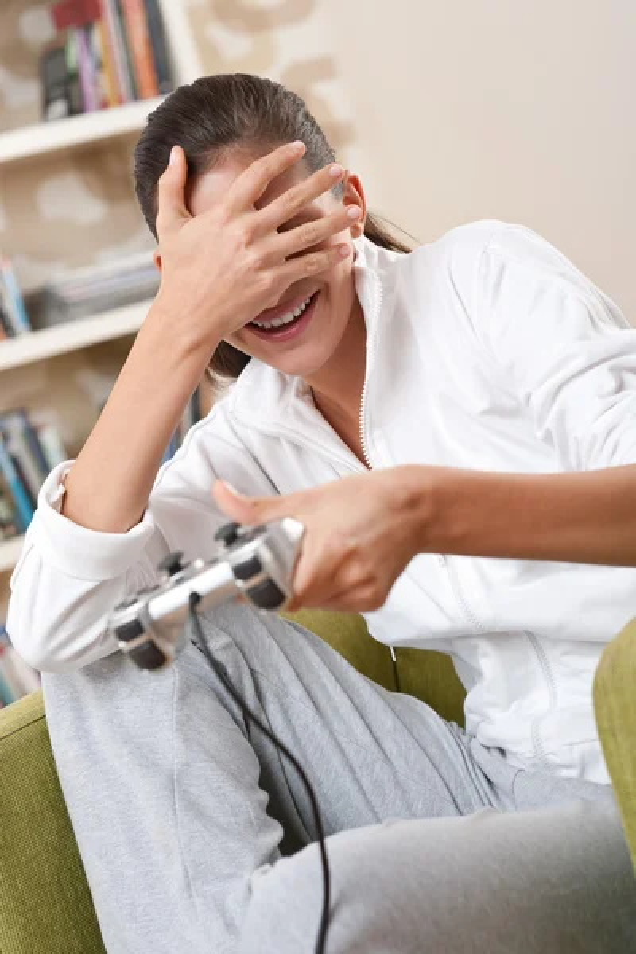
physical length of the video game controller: 0.15 meters.
